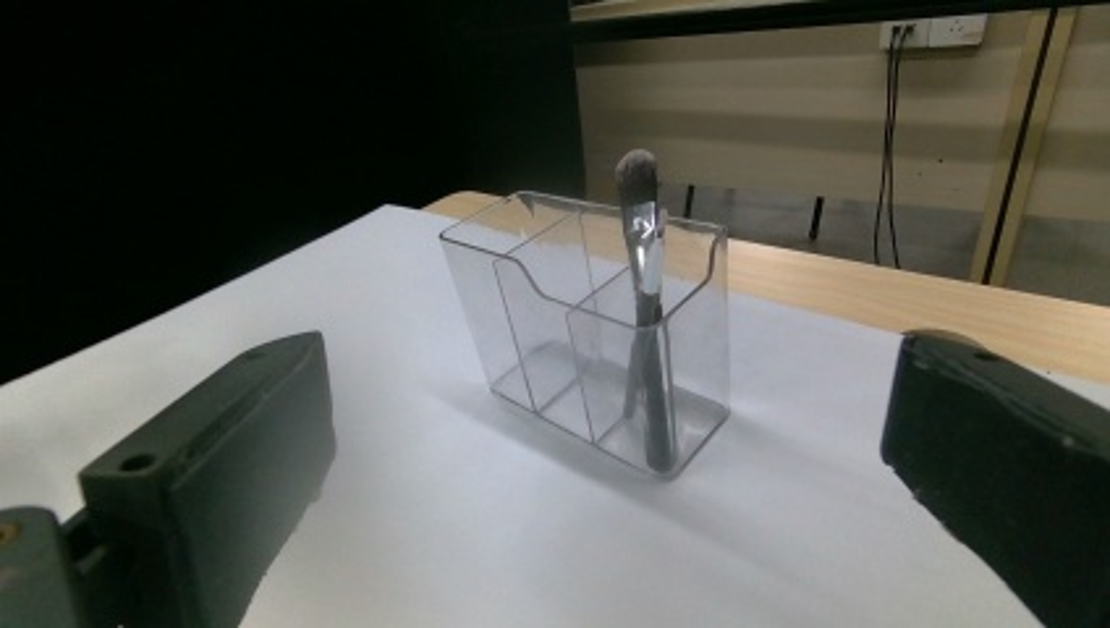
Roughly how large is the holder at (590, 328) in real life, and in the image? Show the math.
Real size ≈ 14.2 cm
Opposite edges: (567, 199), (670, 476)
Size in pixels = √((670 − 567)² + (476 − 199)²) = 296 px
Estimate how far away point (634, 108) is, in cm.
156.6
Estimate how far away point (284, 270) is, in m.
0.540
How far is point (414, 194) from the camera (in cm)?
106.0
